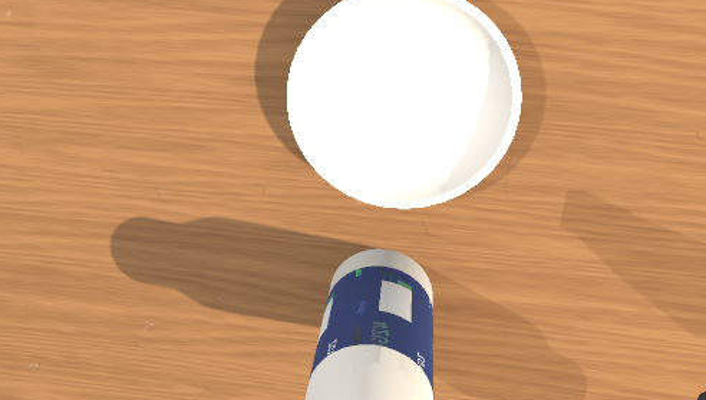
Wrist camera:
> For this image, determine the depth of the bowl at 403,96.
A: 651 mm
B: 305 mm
B: 305 mm
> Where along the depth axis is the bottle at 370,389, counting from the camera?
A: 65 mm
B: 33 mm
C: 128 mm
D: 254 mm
D: 254 mm
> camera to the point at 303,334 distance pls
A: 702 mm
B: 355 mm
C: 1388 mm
B: 355 mm
